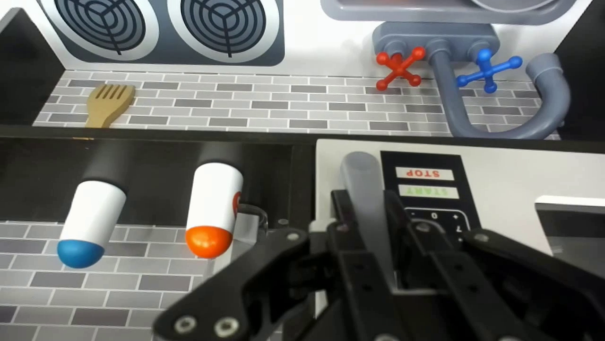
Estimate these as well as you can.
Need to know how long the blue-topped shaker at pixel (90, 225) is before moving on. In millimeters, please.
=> Around 60 mm, longest side.
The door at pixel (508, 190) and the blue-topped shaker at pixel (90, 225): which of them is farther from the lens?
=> The blue-topped shaker is farther.
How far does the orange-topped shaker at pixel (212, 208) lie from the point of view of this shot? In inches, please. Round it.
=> Estimated at 8 in.
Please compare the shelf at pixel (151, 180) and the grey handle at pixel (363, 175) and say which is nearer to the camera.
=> Should be the grey handle.
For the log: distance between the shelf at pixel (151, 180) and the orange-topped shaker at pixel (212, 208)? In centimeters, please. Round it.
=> 6 cm
